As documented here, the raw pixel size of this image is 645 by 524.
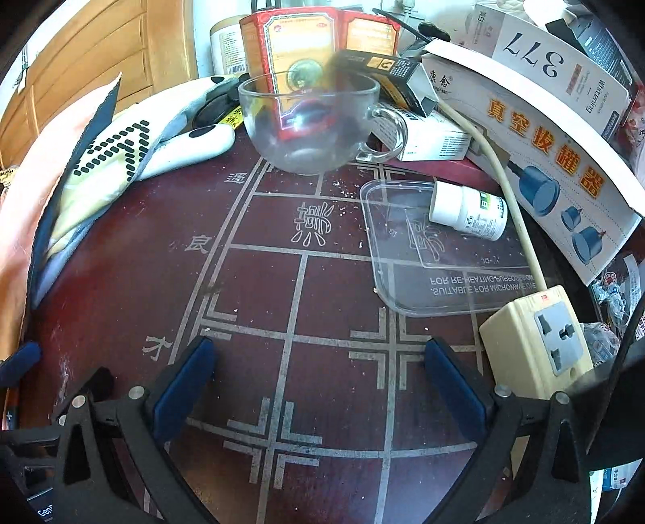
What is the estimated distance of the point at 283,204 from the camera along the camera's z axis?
202 millimetres

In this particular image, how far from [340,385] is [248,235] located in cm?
12.4

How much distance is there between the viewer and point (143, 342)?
131 mm

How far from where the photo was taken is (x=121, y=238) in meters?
0.182

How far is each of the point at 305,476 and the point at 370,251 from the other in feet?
0.491

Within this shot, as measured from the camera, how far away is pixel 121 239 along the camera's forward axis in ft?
0.596

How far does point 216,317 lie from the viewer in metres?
0.145

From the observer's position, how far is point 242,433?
106 mm

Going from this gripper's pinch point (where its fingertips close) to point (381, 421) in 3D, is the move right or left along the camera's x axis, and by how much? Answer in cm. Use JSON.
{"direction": "right", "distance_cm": 3.2}

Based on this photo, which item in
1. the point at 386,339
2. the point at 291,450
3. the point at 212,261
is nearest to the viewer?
the point at 291,450

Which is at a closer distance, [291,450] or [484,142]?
[291,450]

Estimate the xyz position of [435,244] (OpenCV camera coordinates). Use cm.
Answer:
(9.1, -2.1, 18.2)

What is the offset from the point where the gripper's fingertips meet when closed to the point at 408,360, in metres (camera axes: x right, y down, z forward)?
(0.050, 0.015, 0.002)

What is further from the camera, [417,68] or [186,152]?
[186,152]

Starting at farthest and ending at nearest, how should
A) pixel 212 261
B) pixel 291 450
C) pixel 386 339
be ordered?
pixel 212 261, pixel 386 339, pixel 291 450

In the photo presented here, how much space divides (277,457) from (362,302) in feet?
0.342

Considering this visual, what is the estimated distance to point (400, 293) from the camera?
0.157 meters

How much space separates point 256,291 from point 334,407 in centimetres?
8.6

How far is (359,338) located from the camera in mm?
140

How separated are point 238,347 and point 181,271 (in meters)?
0.076

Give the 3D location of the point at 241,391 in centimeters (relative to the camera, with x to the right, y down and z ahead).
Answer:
(-4.3, 6.5, 12.0)

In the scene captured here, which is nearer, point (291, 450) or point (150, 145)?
point (291, 450)

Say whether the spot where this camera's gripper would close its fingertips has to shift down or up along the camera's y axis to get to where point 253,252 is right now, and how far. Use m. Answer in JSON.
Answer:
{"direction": "up", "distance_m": 0.050}

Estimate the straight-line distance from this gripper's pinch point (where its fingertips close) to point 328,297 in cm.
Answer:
3.3

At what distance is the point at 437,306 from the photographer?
0.497 feet

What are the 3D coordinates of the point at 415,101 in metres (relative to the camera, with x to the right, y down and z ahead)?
(0.091, -0.161, 0.185)

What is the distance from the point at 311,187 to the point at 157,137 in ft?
0.575
